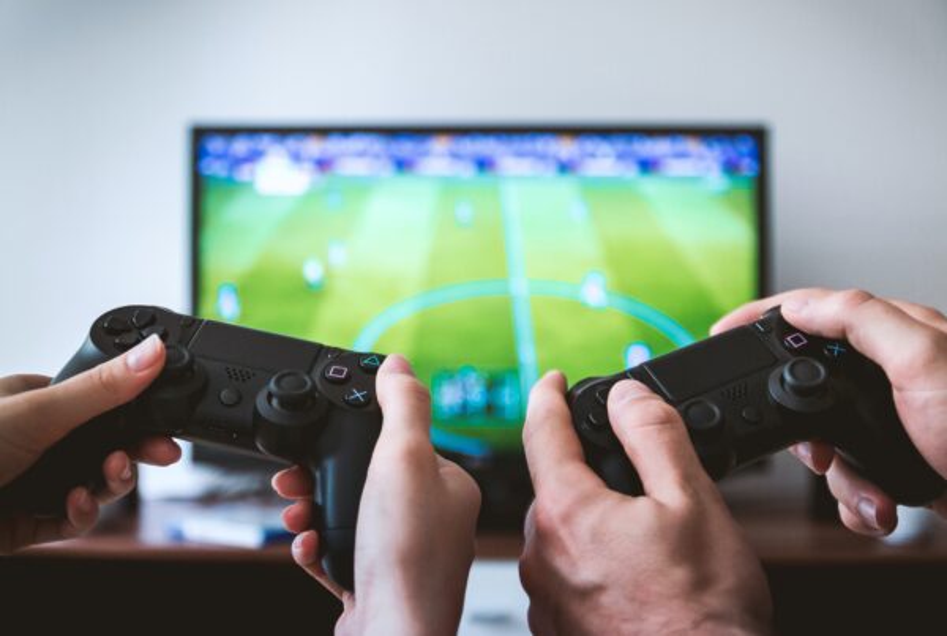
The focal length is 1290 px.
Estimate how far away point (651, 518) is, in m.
0.491
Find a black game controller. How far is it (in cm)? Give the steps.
Position in the image: (764, 406)
Opposite edges: (568, 393), (900, 422)
Apparent size = √((900 - 568)² + (422 - 393)²) = 333 px
Real size ≈ 14.5 cm
Depth = focal length · real size / apparent size = 1290 · 14.5 / 333 = 56.2 cm
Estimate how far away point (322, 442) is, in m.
0.543
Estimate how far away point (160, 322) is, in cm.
58.1
